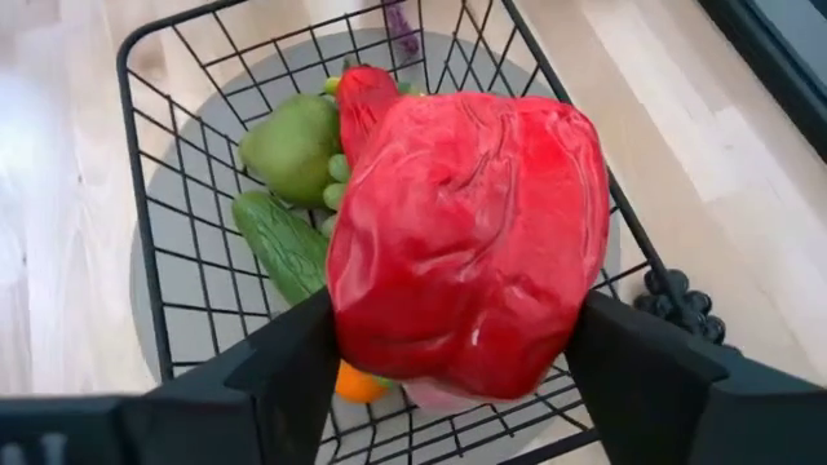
- Starting above the cucumber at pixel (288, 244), does the gripper need to move right in the image to reach the red pepper at pixel (467, 253)?
Options: yes | no
- yes
- To move the red pepper at pixel (467, 253) onto the spot of the cucumber by the shortest path, which way does it go in the image, right or left?
Options: right | left
- left
